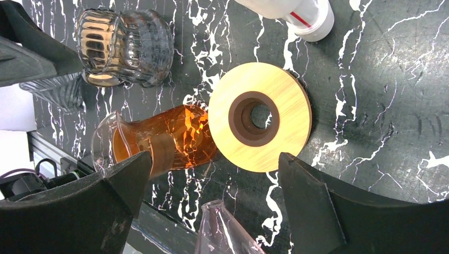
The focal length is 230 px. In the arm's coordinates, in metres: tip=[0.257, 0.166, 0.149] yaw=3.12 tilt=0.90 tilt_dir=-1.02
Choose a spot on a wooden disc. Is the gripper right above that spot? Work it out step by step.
Wooden disc: at (256, 84)
Where the gripper would land: (275, 132)
Offset right in the picture ≈ -0.021 m
Offset up in the picture ≈ 0.050 m
Picture right, in the arm's axes = (cos(yaw), sin(yaw)) = (cos(3.12), sin(3.12)) = (-1.000, 0.022)
Picture up, in the arm's axes = (-sin(yaw), cos(yaw)) = (-0.022, -1.000)
Move = offset right * picture right + offset up * picture up = -0.021 * (-1.000, 0.022) + 0.050 * (-0.022, -1.000) = (0.020, -0.050) m
New position = tip + move = (0.257, 0.166) + (0.020, -0.050) = (0.277, 0.116) m
Length of the move = sqrt(0.020^2 + (-0.050)^2) = 0.054 m
Lined up (within 0.02 m)? 0.054 >= 0.02, so no
